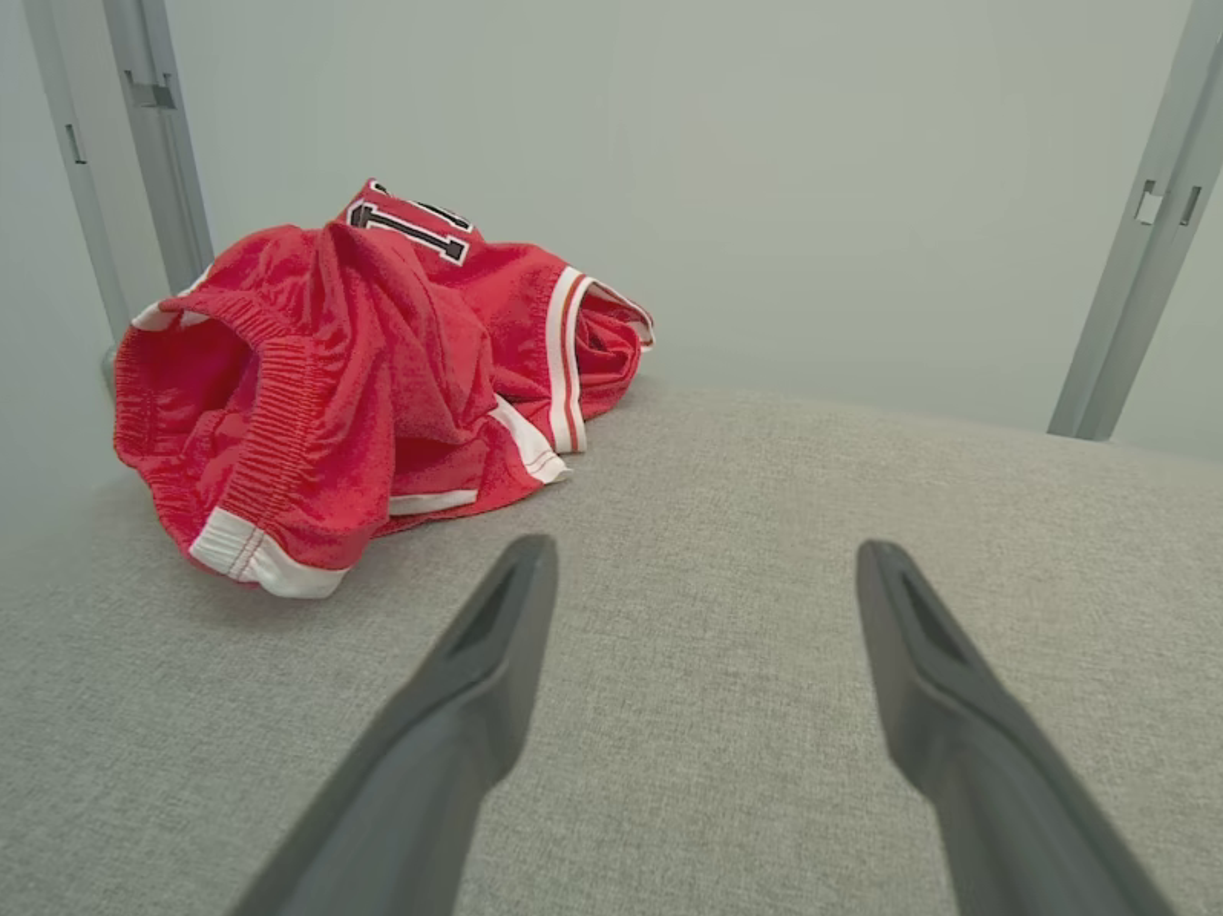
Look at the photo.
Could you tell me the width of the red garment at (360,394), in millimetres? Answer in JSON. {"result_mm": 136}
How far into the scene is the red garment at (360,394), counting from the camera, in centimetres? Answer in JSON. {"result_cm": 26.6}
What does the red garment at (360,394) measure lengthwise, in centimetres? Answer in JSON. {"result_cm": 23.3}
